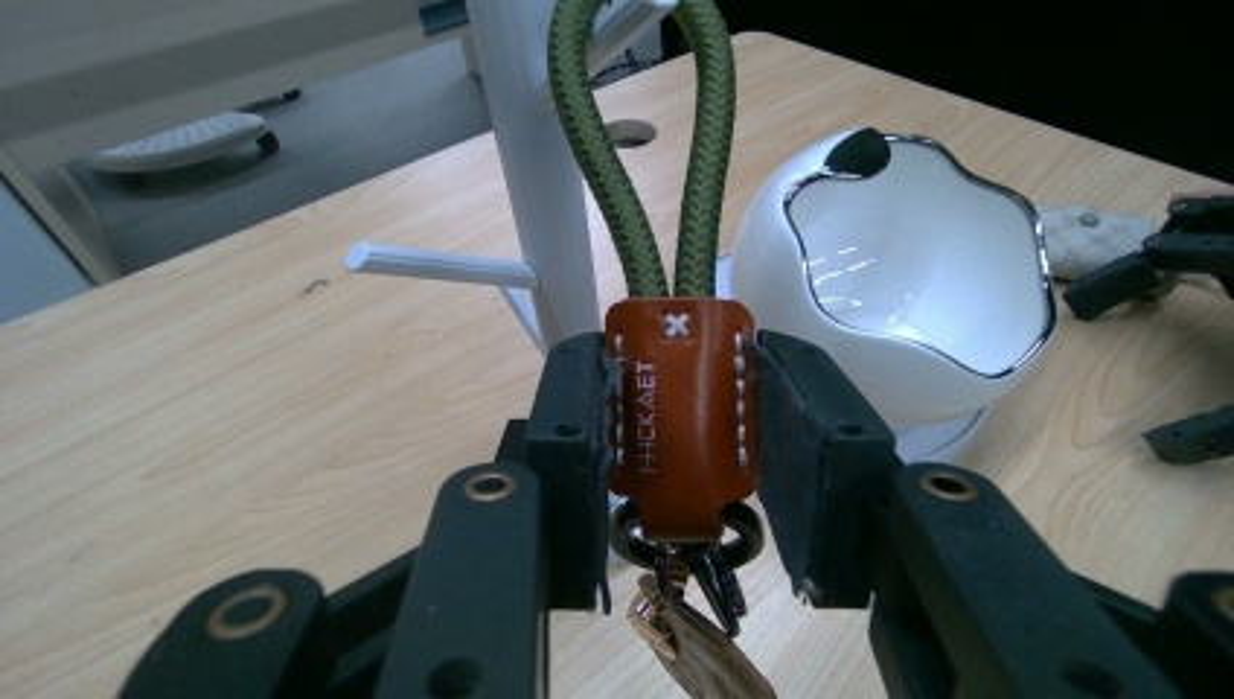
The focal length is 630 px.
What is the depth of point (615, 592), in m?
0.255
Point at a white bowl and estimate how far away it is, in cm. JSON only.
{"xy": [889, 254], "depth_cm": 31.4}
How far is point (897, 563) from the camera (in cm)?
7.2
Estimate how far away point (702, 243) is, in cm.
11.0
